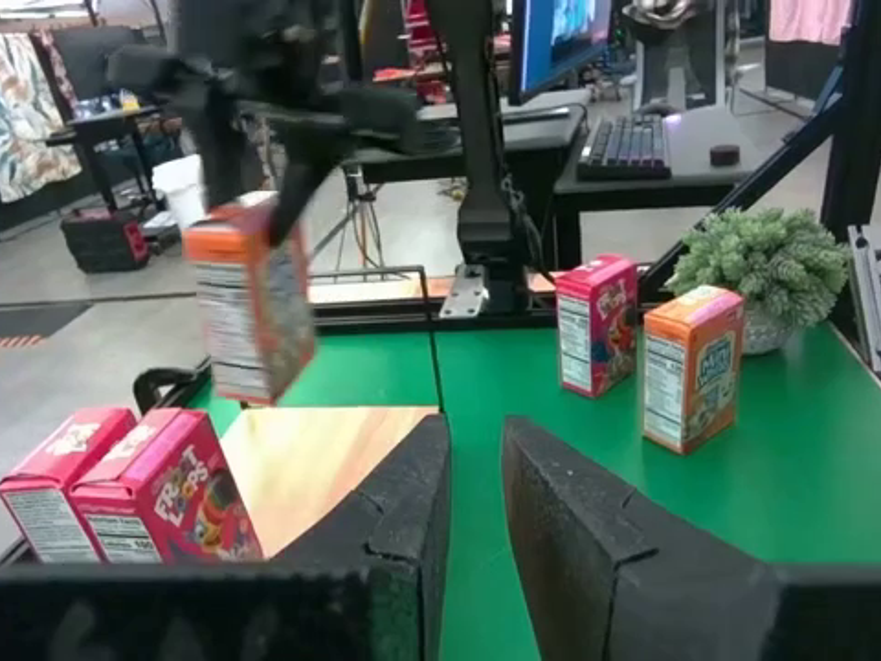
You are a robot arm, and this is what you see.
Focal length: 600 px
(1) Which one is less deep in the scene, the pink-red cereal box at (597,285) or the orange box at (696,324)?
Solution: the orange box
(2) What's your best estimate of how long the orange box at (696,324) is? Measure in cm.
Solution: around 13.5 centimetres
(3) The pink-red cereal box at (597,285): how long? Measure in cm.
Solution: around 13.4 centimetres
